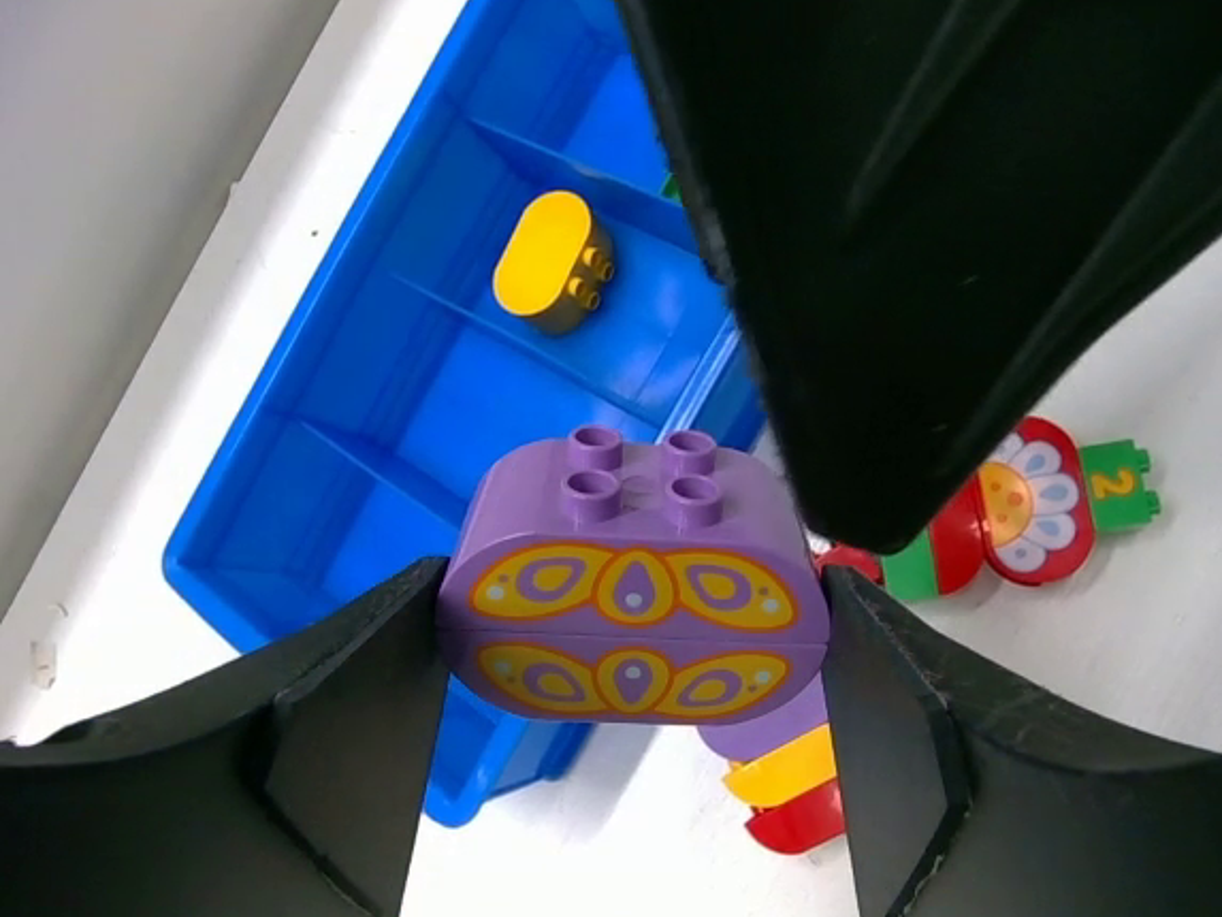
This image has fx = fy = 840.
If each half of the frame held a separate inventory, which half's inventory, left or right, would be missing the blue tray located at 399,382? right
Which way should the blue tray located at 399,382 be pushed to move it toward the middle of the photo, left or right? right
